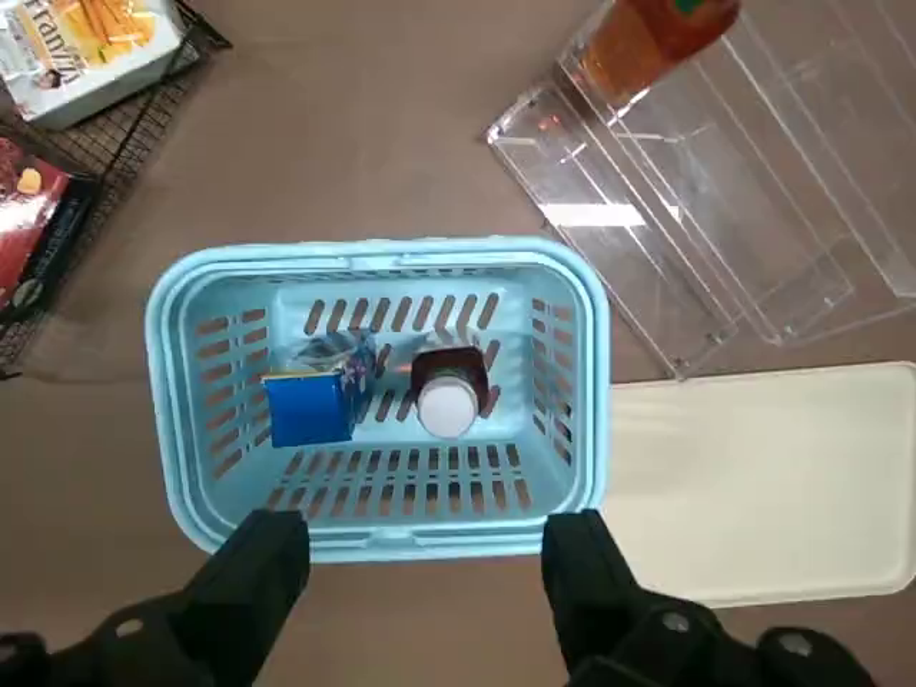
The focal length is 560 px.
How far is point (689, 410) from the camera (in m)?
0.580
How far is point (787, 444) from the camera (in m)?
0.589
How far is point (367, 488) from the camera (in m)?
0.486
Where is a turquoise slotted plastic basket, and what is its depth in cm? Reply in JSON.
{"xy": [390, 494], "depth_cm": 47.9}
